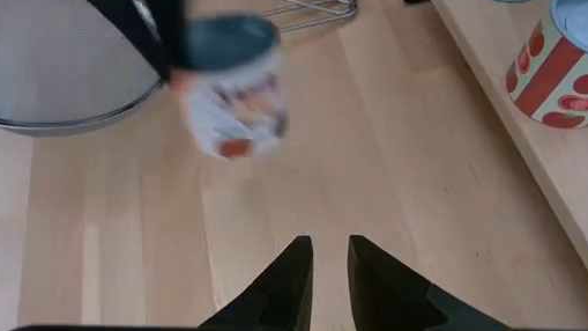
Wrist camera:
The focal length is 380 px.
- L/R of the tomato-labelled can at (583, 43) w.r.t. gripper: right
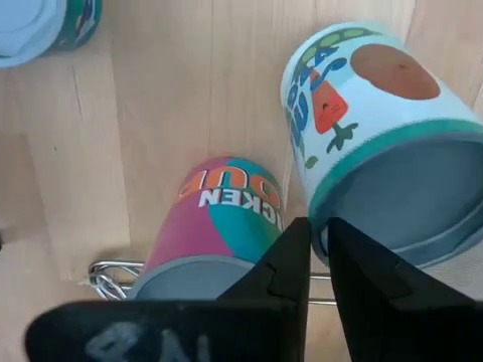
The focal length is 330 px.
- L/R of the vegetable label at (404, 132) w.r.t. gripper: right
